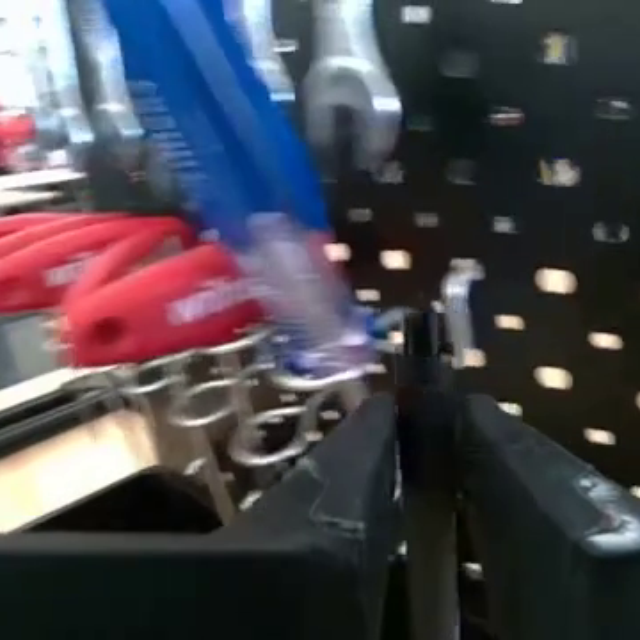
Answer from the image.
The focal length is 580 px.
Where is the blue screwdriver @ [224, 123] left-right relative to the gripper fingers, and how far? Use a full sentence.
For the fingers to line up with the blue screwdriver @ [224, 123], the hand should shift 4.1 centimetres left.

Along the approach axis only, how far from the fingertips to the blue screwdriver @ [224, 123]? Use a full sentence.
The remaining forward travel before the fingers are even with the blue screwdriver @ [224, 123] is 2.7 centimetres.

